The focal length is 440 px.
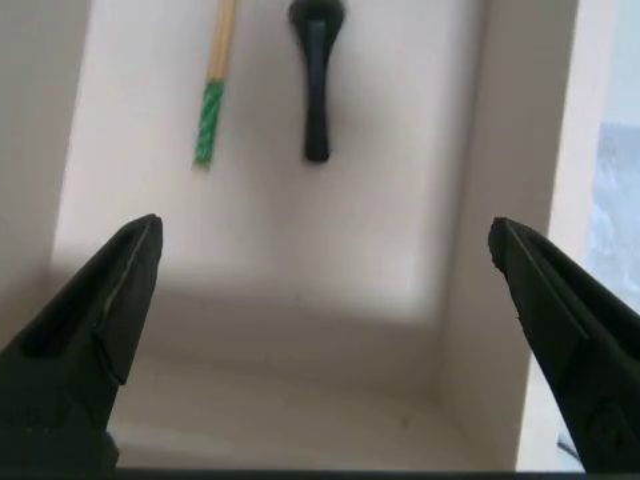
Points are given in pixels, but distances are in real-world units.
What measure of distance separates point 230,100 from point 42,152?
0.15 metres

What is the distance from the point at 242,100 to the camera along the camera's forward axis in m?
0.36

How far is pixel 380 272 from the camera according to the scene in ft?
1.19

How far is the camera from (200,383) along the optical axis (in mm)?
322

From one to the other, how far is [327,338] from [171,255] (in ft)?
0.48

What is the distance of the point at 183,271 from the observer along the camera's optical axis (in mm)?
354

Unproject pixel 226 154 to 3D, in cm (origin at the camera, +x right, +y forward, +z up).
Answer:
(-7.8, 35.6, 7.1)

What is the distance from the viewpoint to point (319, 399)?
329 millimetres

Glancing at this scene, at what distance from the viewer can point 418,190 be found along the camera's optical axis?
1.191 ft

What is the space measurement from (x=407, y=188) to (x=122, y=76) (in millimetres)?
253

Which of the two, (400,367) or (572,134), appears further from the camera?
(400,367)

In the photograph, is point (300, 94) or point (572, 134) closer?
point (572, 134)

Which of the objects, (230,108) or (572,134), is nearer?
(572,134)

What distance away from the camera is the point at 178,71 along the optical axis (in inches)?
13.88

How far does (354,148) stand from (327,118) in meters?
0.03

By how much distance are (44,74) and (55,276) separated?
16.0 cm

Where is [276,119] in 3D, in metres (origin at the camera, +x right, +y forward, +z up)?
(-0.036, 0.358, 0.100)

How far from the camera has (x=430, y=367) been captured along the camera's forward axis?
0.36m

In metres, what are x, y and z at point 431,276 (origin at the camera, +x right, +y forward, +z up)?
(0.091, 0.363, -0.030)

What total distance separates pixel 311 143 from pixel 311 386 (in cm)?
19.6

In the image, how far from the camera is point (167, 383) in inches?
12.26
